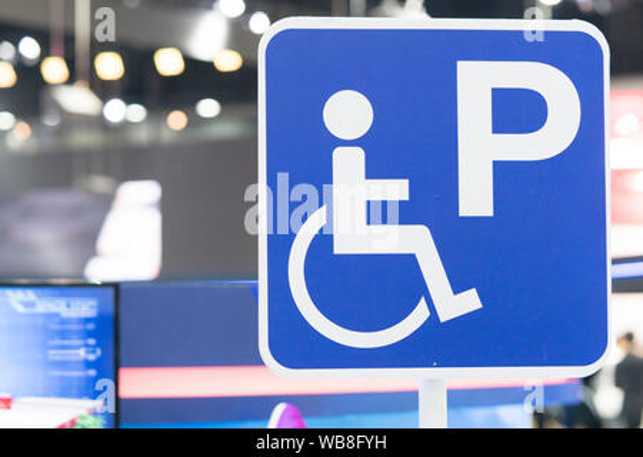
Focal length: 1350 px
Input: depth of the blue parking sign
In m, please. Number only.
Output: 1.68
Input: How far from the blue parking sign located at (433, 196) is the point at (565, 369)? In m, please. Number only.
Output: 0.27
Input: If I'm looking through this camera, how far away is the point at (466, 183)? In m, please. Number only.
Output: 1.68
